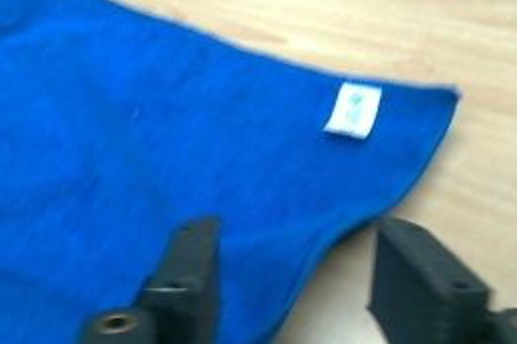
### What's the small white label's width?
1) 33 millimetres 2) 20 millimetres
2)

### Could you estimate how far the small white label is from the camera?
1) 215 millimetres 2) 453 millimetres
1)

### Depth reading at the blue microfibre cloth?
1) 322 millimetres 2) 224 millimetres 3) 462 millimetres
2)

